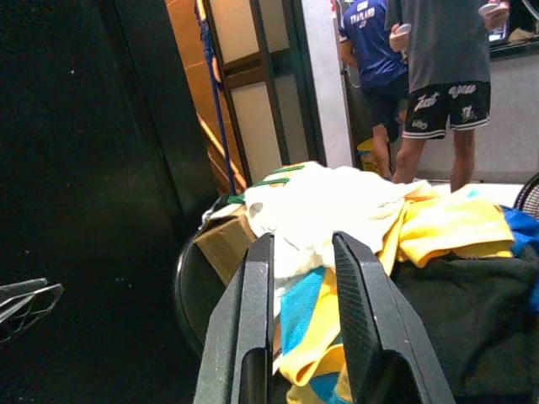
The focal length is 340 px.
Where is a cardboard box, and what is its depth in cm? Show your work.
Pixel: (225, 239)
Edge pixels: (210, 263), (244, 210)
Apparent size = √((244 - 210)² + (263 - 210)²) = 63 px
True size ≈ 8.9 cm
Depth = focal length · true size / apparent size = 340 · 8.9 / 63 = 48.0 cm
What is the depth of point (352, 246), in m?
0.099
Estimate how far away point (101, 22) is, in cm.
50.3
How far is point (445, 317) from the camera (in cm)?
25.2
